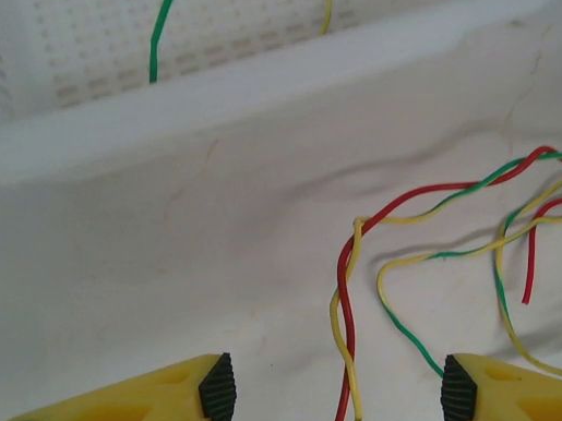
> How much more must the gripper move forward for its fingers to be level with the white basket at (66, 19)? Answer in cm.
18.5 cm
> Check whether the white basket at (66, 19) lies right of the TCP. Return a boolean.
false
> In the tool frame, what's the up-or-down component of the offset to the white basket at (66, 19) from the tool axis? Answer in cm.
6.8 cm up
